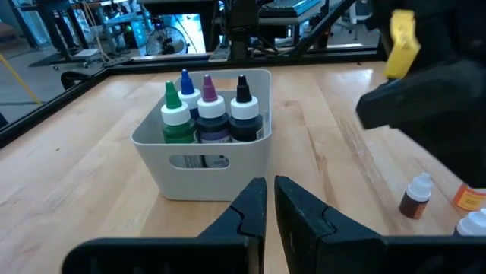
Q1. Determine the axial distance between the fingertips and the tray at column 201, row 163.
A1. 12.3 centimetres.

Q2. Tell me the sideways offset of the tray at column 201, row 163 relative to the end effector.
A2. Left 5.3 centimetres.

